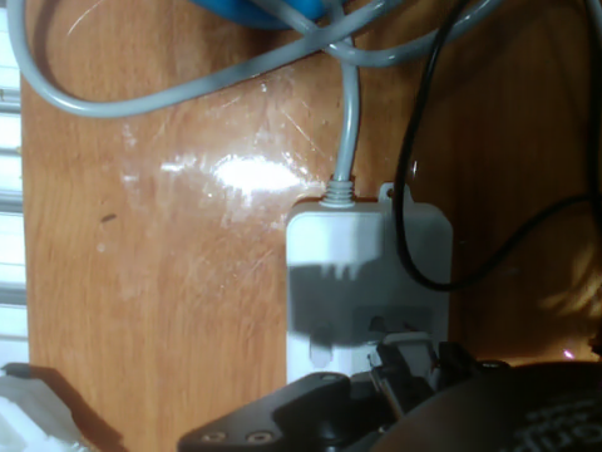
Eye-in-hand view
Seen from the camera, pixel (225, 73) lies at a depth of 24.5 centimeters.
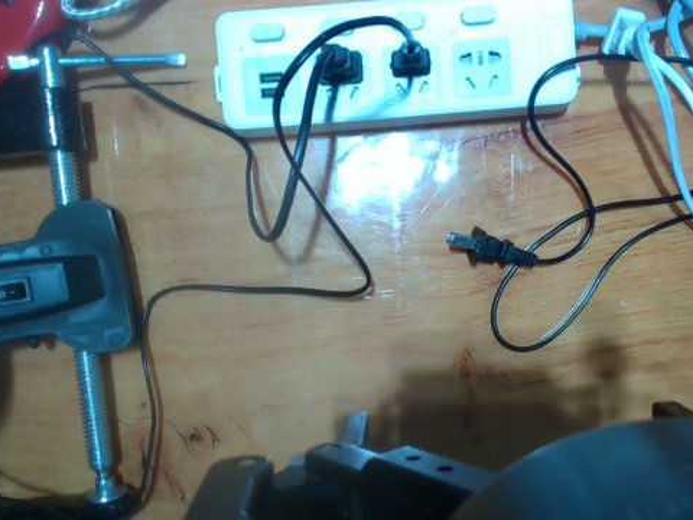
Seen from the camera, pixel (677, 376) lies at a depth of 41.1 centimeters.
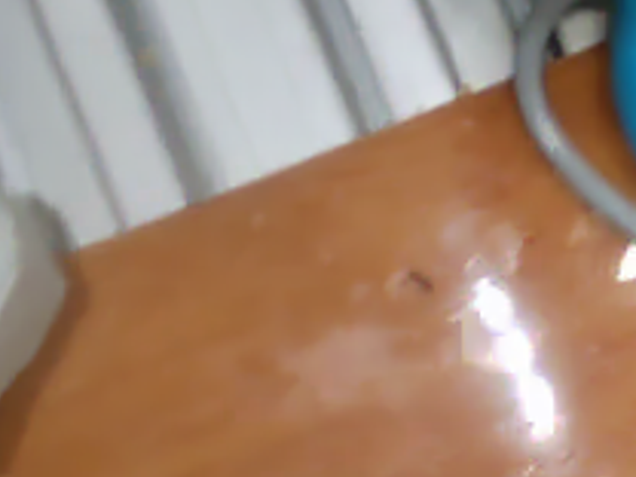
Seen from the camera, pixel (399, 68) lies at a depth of 34.0 centimeters.
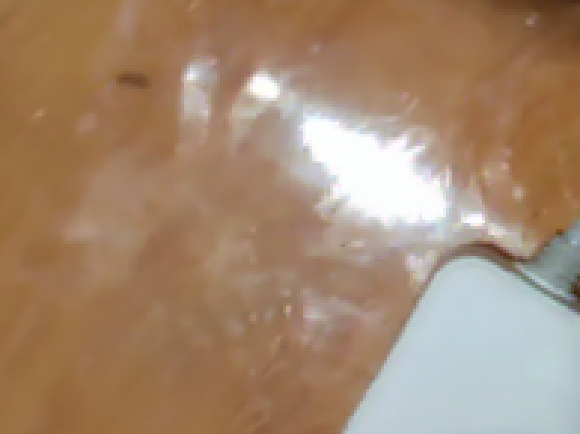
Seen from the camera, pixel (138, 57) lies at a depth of 32.2 centimeters.
